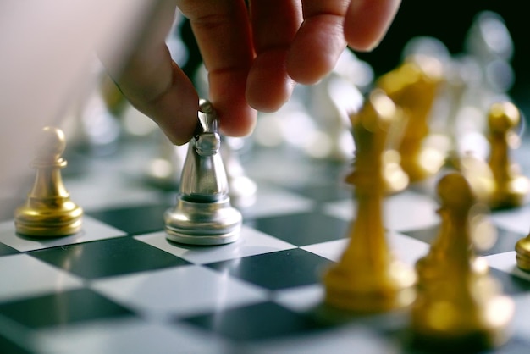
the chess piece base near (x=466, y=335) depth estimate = 27.2 cm
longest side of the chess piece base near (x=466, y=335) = 2.3 cm
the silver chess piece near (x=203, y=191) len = 4.2 cm
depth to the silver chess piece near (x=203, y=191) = 36.0 cm
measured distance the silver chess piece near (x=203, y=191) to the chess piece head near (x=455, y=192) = 9.4 cm
